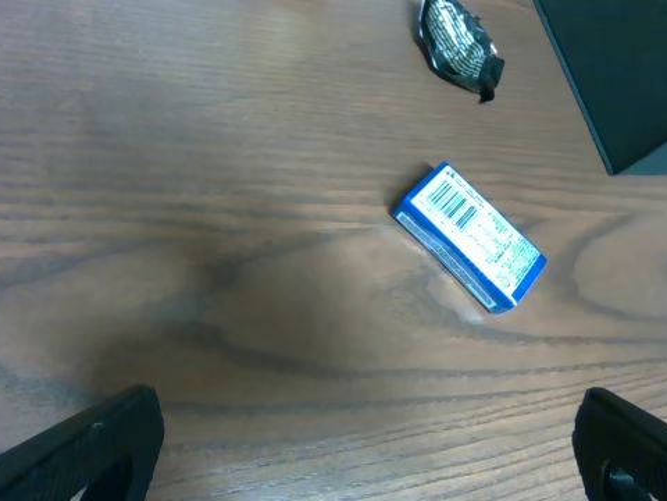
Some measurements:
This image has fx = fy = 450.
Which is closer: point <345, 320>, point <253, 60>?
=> point <345, 320>
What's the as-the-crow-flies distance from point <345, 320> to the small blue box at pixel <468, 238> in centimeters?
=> 7
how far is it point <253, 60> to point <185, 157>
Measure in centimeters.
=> 7
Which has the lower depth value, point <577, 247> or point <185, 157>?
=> point <185, 157>
